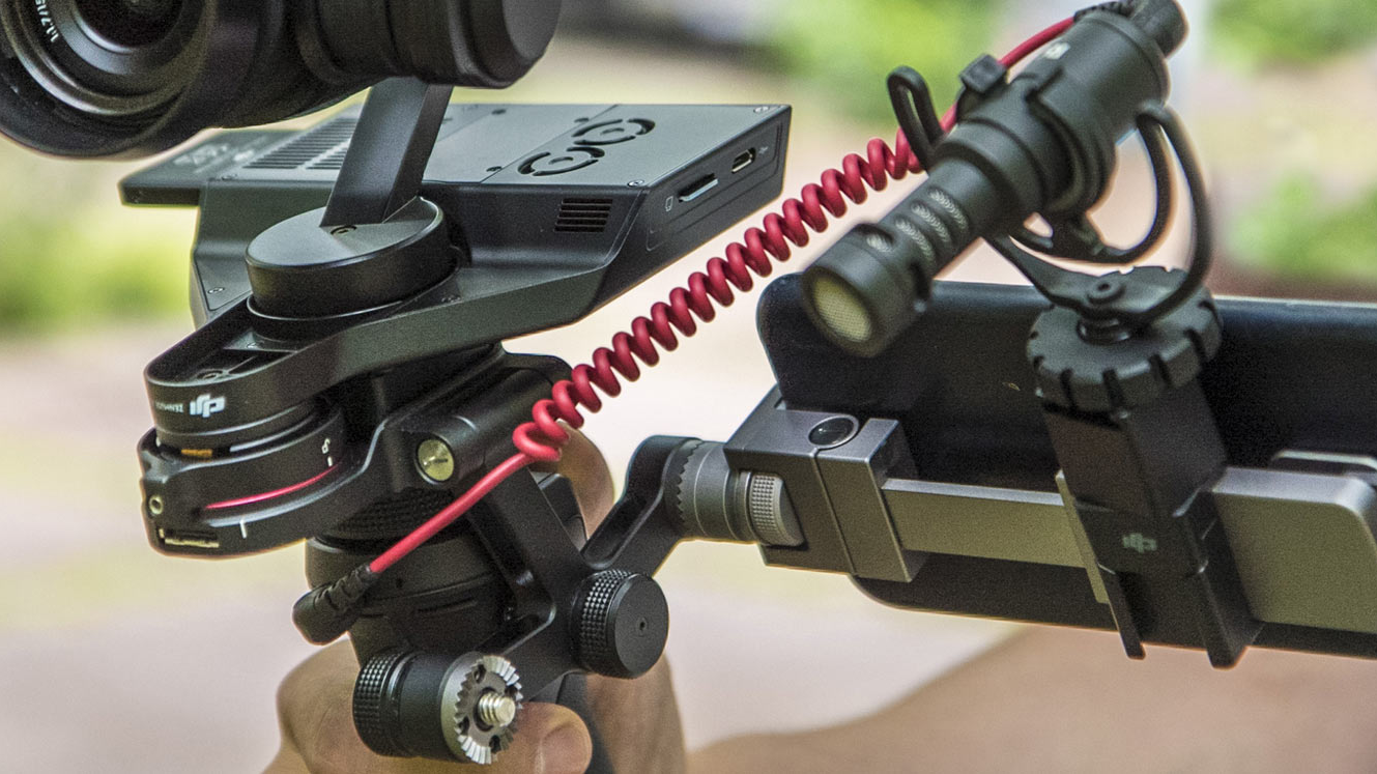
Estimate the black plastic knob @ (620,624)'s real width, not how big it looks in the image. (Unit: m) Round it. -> 0.02 m
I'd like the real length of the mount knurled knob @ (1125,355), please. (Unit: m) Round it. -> 0.04 m
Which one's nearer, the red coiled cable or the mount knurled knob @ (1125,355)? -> The mount knurled knob
